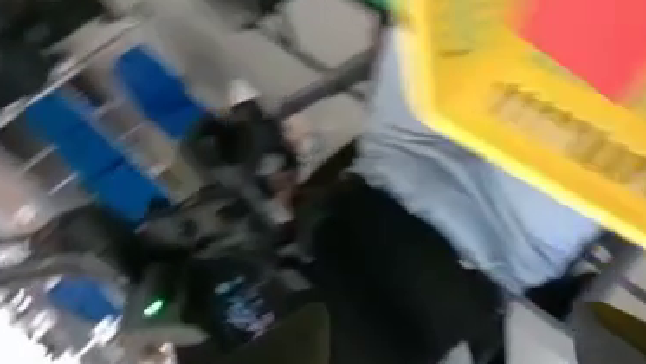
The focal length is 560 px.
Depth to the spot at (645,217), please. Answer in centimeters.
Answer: It's roughly 15.4 cm from the lens.
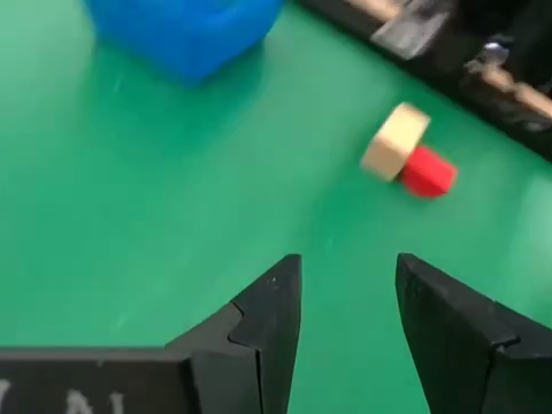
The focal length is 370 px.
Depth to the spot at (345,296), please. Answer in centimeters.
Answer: It's roughly 21.0 cm from the lens.
